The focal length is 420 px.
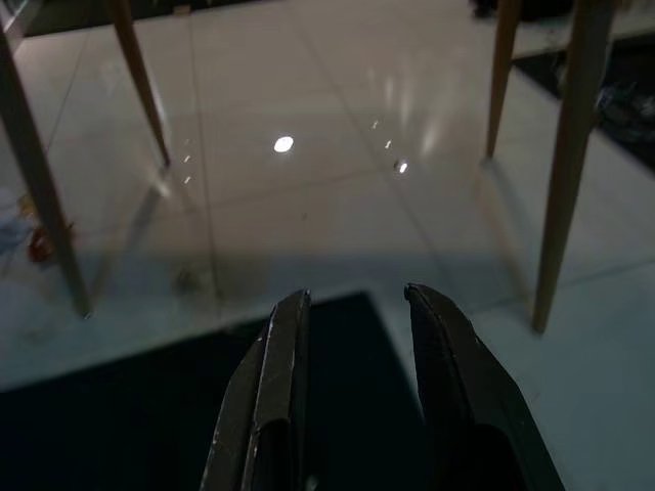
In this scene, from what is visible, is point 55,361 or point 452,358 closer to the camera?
point 452,358

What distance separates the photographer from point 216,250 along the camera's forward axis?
1092mm

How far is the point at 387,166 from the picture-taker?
4.254 feet

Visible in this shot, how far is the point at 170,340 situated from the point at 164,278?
18.3cm

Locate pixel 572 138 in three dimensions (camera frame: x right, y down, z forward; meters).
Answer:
(0.372, -0.153, 0.632)

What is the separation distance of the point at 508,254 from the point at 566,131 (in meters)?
0.45

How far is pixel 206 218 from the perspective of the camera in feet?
3.87

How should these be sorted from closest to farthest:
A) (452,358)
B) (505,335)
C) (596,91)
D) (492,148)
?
(452,358) < (596,91) < (505,335) < (492,148)

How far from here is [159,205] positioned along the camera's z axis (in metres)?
1.23

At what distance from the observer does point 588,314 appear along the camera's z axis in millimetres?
902

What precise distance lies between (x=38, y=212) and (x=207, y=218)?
1.442 feet

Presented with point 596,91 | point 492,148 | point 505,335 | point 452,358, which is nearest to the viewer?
point 452,358

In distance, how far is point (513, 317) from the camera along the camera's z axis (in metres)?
0.91

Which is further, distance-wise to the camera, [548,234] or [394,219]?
[394,219]

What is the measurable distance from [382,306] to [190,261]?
50.0 centimetres

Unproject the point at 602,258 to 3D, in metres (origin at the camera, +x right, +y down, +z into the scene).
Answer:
(0.661, 0.046, 1.002)

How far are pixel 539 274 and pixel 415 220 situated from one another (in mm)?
385

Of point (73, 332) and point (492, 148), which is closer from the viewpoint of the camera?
point (73, 332)

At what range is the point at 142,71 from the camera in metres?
1.07

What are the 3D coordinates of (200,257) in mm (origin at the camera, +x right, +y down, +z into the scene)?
(-329, 46, 1078)

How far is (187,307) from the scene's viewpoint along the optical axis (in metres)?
0.97

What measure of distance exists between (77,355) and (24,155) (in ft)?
1.43

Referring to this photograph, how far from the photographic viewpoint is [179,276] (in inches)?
40.86
